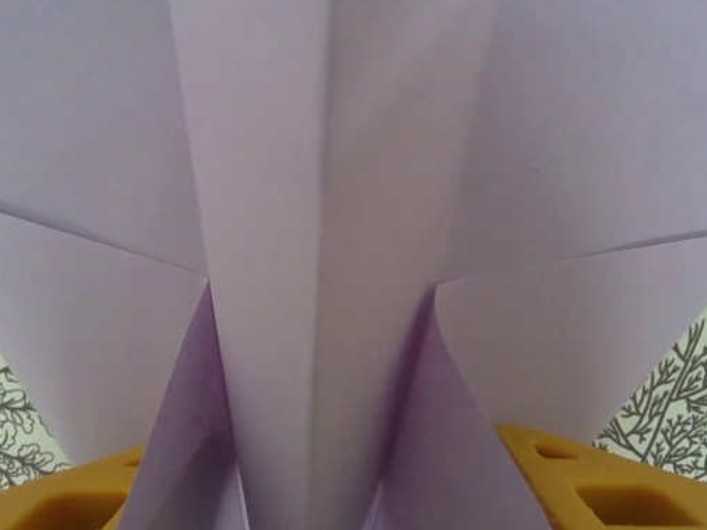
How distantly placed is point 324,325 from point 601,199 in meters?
0.047

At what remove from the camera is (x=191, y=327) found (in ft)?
0.282

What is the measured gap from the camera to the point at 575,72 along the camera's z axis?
0.083 metres

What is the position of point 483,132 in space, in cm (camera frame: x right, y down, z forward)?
(2.0, -2.0, 8.4)

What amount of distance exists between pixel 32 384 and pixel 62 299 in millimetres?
17

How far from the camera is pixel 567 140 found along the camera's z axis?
85mm

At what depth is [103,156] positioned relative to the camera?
8.5 cm

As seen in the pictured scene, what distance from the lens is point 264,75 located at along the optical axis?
7.5 cm

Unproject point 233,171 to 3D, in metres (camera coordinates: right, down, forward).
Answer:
(-0.017, -0.014, 0.080)

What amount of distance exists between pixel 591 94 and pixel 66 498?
9.3 centimetres

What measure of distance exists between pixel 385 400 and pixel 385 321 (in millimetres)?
13

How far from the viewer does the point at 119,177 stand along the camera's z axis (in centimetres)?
8.6

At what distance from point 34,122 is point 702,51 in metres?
0.103

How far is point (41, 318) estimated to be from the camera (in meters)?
0.089

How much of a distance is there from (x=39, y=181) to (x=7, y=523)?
0.050m

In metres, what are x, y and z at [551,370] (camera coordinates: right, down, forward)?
(0.032, 0.017, 0.091)

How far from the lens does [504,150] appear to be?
0.084 metres

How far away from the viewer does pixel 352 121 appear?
75mm
